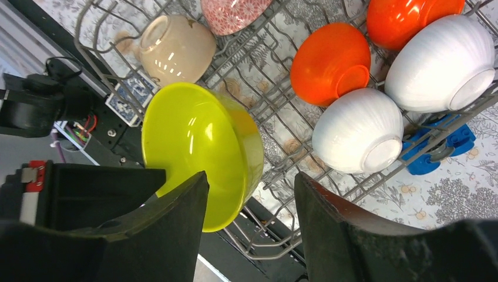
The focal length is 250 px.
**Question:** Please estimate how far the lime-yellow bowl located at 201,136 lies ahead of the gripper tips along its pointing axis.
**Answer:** The lime-yellow bowl located at 201,136 is 0.072 m ahead.

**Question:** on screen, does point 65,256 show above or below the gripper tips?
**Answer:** In the picture, point 65,256 is below the gripper tips.

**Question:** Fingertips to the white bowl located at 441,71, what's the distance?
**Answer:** Something like 0.253 m.

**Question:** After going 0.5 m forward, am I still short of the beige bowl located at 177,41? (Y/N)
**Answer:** N

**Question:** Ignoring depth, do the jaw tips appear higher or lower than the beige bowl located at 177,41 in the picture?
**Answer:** In the picture, the jaw tips appear lower than the beige bowl located at 177,41.

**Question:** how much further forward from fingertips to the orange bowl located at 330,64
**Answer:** 0.181 m more.

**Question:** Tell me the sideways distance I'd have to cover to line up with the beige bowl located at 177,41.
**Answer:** Roughly 0.097 m left for the beige bowl located at 177,41.

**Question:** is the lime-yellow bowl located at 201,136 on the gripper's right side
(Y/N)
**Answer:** N

